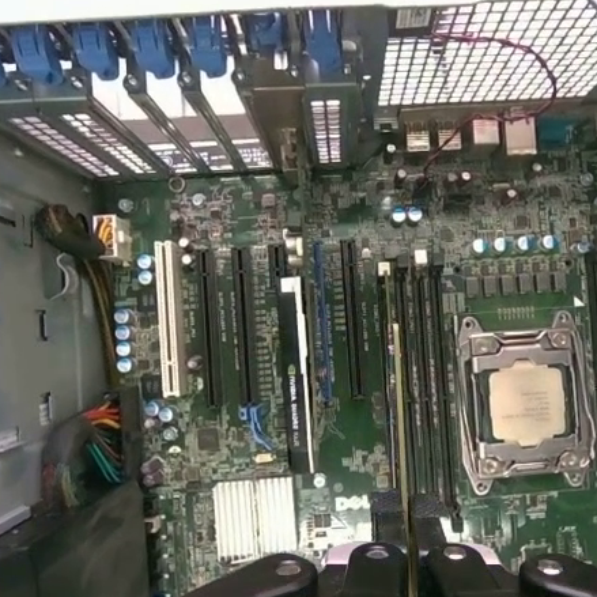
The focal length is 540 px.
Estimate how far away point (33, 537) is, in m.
0.197
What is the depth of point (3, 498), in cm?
20.9
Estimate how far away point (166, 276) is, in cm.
29.6
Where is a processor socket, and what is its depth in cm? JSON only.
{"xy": [524, 397], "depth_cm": 30.8}
